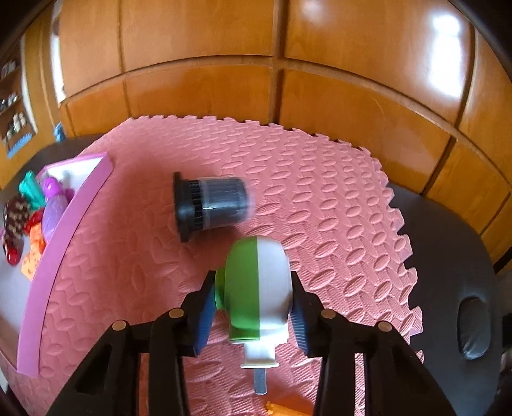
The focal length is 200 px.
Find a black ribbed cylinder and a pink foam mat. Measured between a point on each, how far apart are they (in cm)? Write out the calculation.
Black ribbed cylinder: pixel (211, 204), depth ≈ 14.3 cm
Pink foam mat: pixel (320, 198), depth ≈ 21.3 cm
Gap in the image plane ≈ 10.8 cm
Depth gap = 21.3 − 14.3 = 7.0 cm
Distance = √(gap in the image plane² + depth gap²) = √(10.8² + 7.0²) = 12.9 cm
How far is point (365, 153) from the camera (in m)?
0.31
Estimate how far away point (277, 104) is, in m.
0.32
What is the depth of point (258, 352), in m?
0.09
